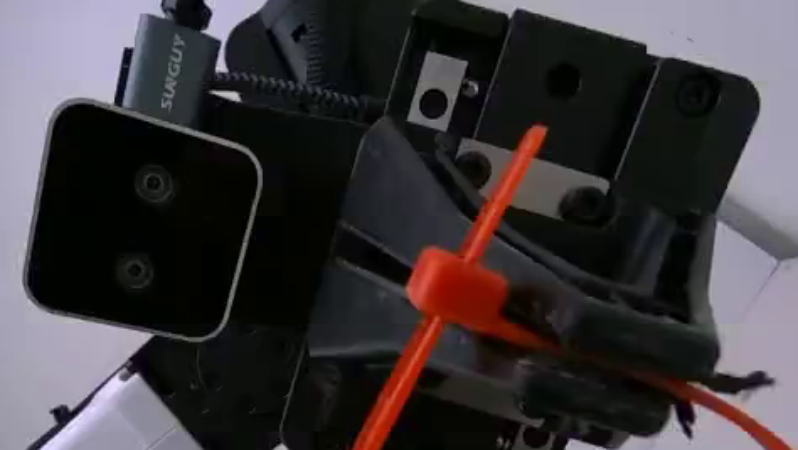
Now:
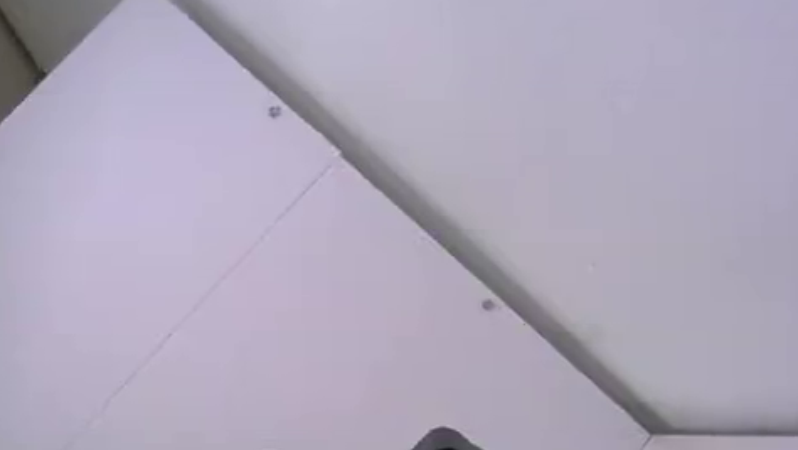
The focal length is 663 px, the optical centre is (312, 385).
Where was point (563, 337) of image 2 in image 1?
hidden
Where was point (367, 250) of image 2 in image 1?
hidden
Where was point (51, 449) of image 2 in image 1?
[91, 372]
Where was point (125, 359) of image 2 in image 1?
hidden
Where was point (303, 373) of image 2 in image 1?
hidden
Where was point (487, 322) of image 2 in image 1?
hidden
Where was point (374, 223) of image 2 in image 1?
hidden
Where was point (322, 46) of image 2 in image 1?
out of view
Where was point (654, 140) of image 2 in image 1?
out of view
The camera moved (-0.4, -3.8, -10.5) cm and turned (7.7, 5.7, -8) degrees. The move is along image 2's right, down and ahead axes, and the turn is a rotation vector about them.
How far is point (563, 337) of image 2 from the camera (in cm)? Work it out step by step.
Match in image 1: hidden, so can't triangulate
Estimated depth ≈ 94.7 cm
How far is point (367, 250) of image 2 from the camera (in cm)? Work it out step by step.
Match in image 1: hidden, so can't triangulate
Estimated depth ≈ 93.2 cm
